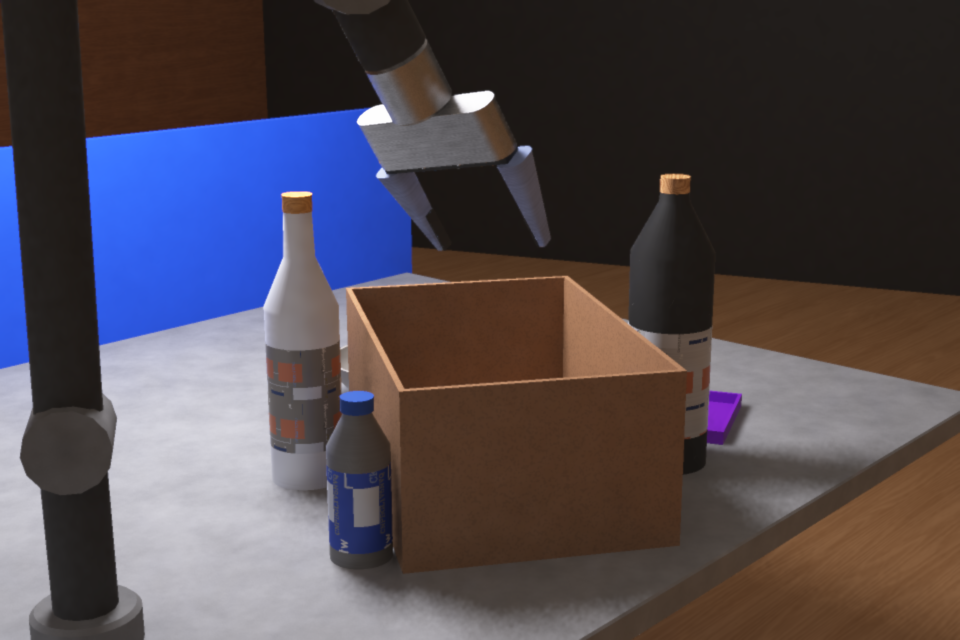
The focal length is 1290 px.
Question: I want to know how far point (697, 467) is from the camera. Give it in m.
Answer: 1.37

Question: I want to know how far the bottle at (359, 486) is from the camera. Give it in m.
Answer: 1.13

Question: I want to know how far point (424, 405) is from the camera. Give it in m.
Answer: 1.11

Question: I want to know how far point (420, 241) is from the camera. Give it in m.
Answer: 5.36

Question: I want to know how far point (330, 359) is from the camera. Give it in m.
Answer: 1.31

